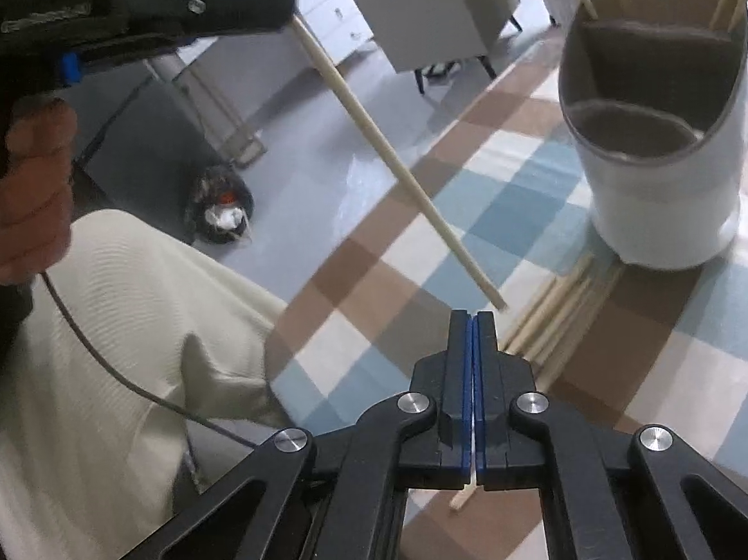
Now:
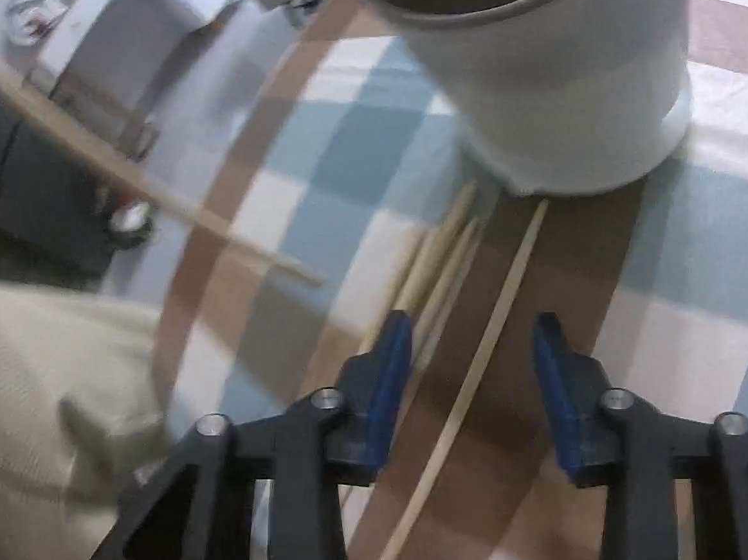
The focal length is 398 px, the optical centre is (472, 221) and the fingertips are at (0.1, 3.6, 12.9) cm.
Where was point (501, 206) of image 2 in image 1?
[610, 270]
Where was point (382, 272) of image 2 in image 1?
[520, 302]
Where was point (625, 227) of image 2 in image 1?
[684, 295]
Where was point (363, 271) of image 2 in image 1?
[506, 299]
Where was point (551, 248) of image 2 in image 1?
[635, 300]
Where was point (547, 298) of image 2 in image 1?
[627, 331]
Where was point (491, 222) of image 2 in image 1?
[602, 279]
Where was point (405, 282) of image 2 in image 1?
[536, 311]
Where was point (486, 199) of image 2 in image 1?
[600, 264]
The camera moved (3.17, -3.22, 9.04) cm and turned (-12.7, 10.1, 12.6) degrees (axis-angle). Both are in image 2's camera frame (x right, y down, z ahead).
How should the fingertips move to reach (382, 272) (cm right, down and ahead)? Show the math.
In image 1: (520, 302)
Lens distortion: small
Without the rotation = (520, 302) rotated by (12.7, -10.1, -12.6) degrees = (456, 208)
Disparity in x = 456 - 382 = 74 px
Pixels from centre = 456 - 472 = -16 px
Depth = (focal length * move right - pixels from centre * move ahead) / disparity = (398 * 3.17 - (-16) * 9.04) / 74 = (1261.66 - (-144.64)) / 74 = 1406.3 / 74 = 19.0 cm
Right of the camera = (x - centre x) * depth / focal length = (382 - 472) * 19.0 / 398 = -4.3 cm
Down from the camera = (y - centre y) * depth / focal length = (272 - 221) * 19.0 / 398 = 2.4 cm
From the fingertips = (right, down, depth) - fingertips = (-4.3, 2.4, 19.0) - (0.1, 3.6, 12.9) = (-4.4, -1.2, 6.1) cm
Between the fingers? no
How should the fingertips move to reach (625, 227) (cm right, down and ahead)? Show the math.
In image 1: (684, 295)
Lens distortion: too large to triangulate
Estimated depth: about 14.9 cm
Right of the camera: about 6.0 cm
Down from the camera: about 0.3 cm
From the fingertips = (right, down, depth) - fingertips = (6.0, 0.3, 14.9) - (0.1, 3.6, 12.9) = (5.9, -3.3, 2.0) cm
Between the fingers? no
